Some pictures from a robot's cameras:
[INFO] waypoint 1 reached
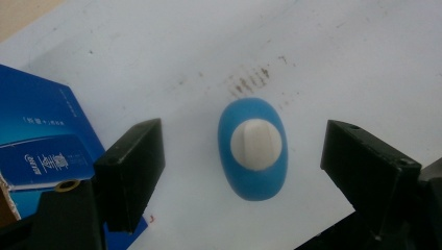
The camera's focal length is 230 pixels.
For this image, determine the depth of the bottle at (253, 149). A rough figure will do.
roughly 14 centimeters
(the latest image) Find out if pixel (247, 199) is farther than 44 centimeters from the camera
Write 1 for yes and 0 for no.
0
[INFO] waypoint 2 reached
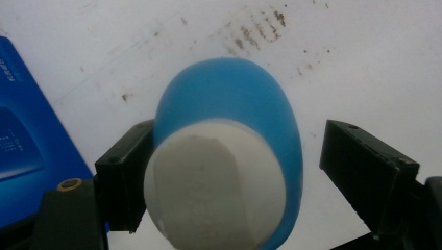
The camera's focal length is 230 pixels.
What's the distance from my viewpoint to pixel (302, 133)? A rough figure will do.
roughly 23 centimeters
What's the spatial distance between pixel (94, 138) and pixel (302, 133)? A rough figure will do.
roughly 23 centimeters
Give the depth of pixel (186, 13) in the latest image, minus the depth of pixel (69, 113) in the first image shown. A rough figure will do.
-8 centimeters
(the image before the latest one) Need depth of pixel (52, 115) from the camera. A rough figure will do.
roughly 27 centimeters
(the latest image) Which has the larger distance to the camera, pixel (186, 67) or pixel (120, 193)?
pixel (186, 67)
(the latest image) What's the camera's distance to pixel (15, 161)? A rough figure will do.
roughly 20 centimeters
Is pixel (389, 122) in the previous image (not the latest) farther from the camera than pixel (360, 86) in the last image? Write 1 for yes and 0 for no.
1
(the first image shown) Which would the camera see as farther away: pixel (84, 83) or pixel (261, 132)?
pixel (84, 83)
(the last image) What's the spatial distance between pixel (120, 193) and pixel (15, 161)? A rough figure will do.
roughly 19 centimeters
